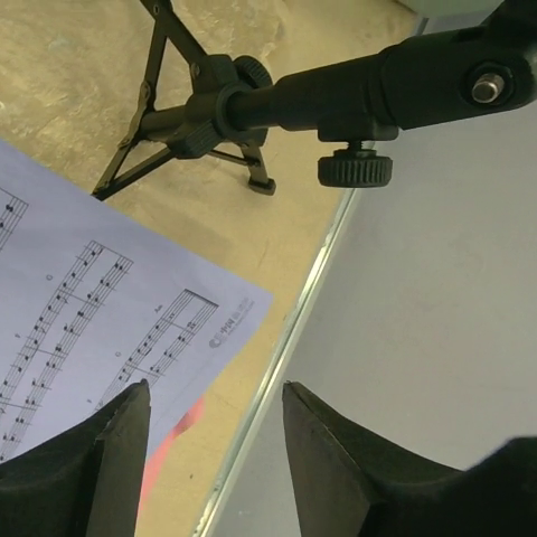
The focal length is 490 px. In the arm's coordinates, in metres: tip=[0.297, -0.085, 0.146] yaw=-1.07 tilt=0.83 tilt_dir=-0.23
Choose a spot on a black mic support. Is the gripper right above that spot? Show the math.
Black mic support: pixel (467, 73)
Spot straight below the gripper: (78, 319)
Error right in the picture ≈ 0.030 m
Error up in the picture ≈ 0.086 m
Picture right, in the arm's axes = (cos(yaw), sin(yaw)) = (cos(-1.07), sin(-1.07)) = (0.480, -0.877)
Picture up, in the arm's axes = (-sin(yaw), cos(yaw)) = (0.877, 0.480)
Move = error right * picture right + error up * picture up = 0.030 * (0.480, -0.877) + 0.086 * (0.877, 0.480) = (0.090, 0.015) m
New position = tip + move = (0.297, -0.085) + (0.090, 0.015) = (0.387, -0.070) m
Distance to move = sqrt(0.090^2 + 0.015^2) = 0.091 m
Lined up (within 0.02 m)? 0.091 >= 0.02, so no
